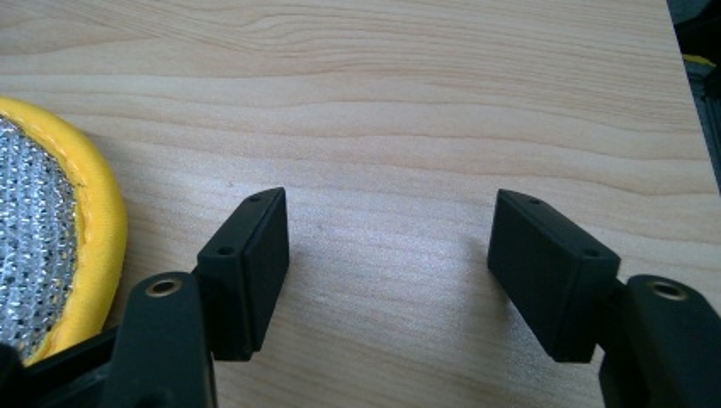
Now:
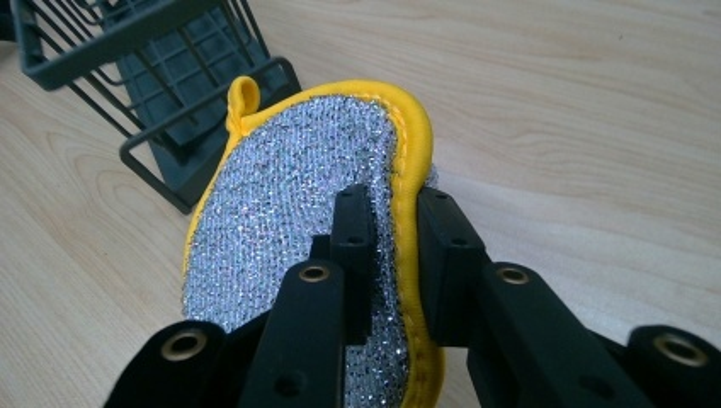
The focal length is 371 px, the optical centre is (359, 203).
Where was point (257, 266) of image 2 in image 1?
out of view
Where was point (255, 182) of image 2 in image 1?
out of view
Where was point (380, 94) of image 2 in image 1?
moved
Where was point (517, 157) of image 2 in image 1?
[253, 44]
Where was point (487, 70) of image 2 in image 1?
out of view
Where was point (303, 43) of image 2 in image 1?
out of view
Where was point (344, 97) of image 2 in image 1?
moved
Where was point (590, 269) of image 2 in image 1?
[348, 146]
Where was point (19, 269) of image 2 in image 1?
out of view
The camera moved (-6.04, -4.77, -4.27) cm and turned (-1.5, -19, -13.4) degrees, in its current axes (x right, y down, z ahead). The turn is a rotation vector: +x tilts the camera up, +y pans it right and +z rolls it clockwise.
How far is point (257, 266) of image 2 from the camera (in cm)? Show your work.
Same point in image 1: out of view, so can't triangulate
Depth ≈ 10.6 cm
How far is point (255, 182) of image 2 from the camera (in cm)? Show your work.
Same point in image 1: out of view, so can't triangulate
Depth ≈ 12.0 cm
